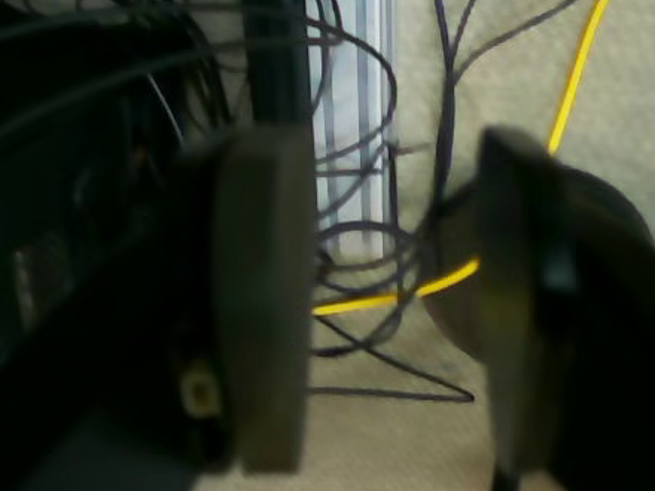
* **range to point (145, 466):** 8.5 cm
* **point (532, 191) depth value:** 9.2 cm
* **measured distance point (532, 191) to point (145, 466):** 5.1 cm
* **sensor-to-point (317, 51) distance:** 62.9 cm
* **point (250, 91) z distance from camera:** 65.3 cm
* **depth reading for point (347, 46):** 61.9 cm
